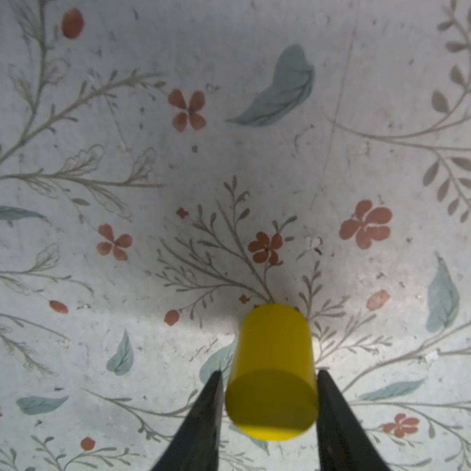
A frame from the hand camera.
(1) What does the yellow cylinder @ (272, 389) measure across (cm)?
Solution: My estimate is 2.6 cm.
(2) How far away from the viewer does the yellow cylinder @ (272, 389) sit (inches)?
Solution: Approximately 3.1 in.
